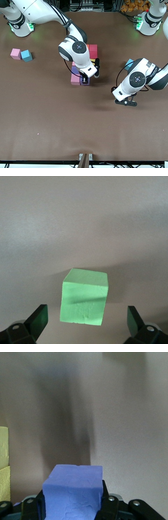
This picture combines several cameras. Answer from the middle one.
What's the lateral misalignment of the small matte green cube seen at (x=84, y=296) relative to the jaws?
Estimate: 0.5 cm to the left.
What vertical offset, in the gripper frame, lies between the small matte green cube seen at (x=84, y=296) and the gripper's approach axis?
Shift 1.4 cm up to line up.
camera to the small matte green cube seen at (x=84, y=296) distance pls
Its depth is about 17.9 cm.
